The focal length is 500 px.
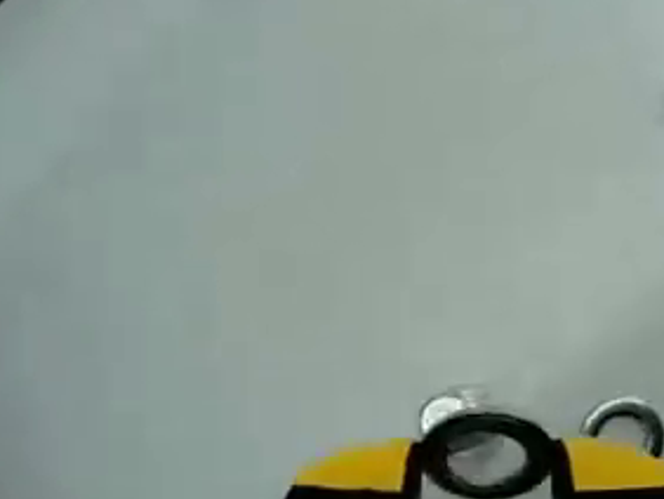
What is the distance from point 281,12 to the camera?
0.327 m

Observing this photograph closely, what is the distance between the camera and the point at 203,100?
1.053 feet

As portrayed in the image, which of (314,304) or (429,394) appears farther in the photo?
(314,304)

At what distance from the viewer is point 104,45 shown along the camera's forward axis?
41.4 cm

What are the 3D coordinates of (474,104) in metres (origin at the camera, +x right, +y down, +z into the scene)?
(0.071, -0.075, 0.242)

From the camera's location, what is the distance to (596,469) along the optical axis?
7.7 centimetres

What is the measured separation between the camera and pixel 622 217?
0.193 m

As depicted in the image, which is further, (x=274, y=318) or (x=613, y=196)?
(x=274, y=318)

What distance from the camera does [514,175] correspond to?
0.220 meters

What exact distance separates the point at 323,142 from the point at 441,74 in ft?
0.244

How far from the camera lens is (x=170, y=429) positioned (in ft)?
0.808

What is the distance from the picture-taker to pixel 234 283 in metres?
0.259

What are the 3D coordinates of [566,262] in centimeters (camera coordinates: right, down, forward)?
(10.0, 0.6, 19.7)

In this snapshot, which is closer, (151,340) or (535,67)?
(535,67)

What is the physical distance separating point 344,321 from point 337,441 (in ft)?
0.180

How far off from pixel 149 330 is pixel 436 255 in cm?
16.8

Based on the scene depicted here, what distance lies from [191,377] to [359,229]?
0.386 ft
